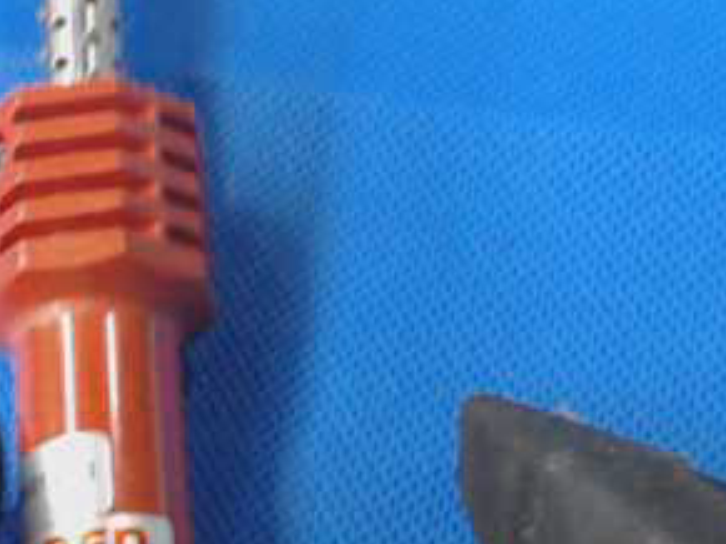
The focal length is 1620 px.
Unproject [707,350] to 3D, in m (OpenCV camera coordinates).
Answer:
(0.032, 0.007, 0.152)

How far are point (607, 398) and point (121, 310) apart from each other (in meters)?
0.05

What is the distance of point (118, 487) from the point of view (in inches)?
5.72

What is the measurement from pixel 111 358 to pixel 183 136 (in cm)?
2.4

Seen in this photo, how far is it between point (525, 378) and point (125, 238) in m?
0.04

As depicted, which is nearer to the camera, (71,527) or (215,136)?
(71,527)

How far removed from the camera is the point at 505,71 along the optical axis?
6.67 inches

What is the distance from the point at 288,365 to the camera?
0.15 m

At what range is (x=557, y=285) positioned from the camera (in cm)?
15.6

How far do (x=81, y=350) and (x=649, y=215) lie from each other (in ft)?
0.18

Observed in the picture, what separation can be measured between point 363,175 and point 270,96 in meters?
0.01

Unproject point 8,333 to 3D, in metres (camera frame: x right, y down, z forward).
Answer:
(-0.034, 0.006, 0.154)

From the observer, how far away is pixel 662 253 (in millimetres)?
157

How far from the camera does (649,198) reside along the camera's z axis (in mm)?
160

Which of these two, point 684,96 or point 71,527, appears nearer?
point 71,527

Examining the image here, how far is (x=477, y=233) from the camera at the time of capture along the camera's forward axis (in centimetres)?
16.0

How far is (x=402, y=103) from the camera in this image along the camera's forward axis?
16.9 cm

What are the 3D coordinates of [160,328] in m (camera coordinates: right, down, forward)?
(-0.019, 0.005, 0.154)

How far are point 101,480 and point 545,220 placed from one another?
0.164ft

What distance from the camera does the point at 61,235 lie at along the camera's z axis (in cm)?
15.3
